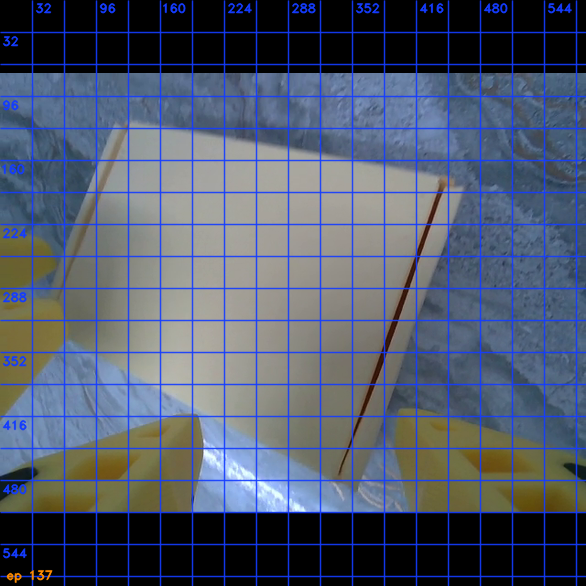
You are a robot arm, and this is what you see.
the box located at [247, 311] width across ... 10.1 cm.
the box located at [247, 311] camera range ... 12.8 cm.
